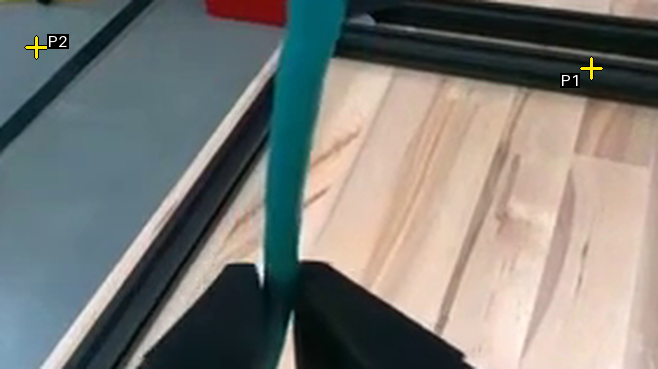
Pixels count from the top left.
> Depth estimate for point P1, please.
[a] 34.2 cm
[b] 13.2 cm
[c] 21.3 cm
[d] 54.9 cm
[d]
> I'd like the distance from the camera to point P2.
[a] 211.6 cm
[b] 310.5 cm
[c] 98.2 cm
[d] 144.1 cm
[a]
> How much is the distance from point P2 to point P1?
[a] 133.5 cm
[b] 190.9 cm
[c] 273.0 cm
[b]
